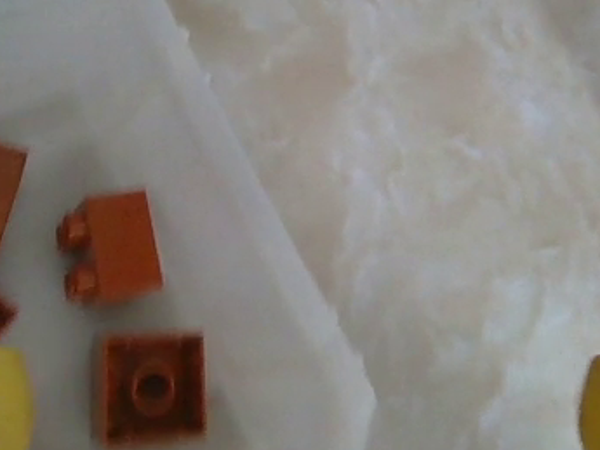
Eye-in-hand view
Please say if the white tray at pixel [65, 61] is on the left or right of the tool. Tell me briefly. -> The answer is left.
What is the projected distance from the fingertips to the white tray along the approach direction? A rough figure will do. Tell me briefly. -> Roughly 13 centimetres ahead of the tips.
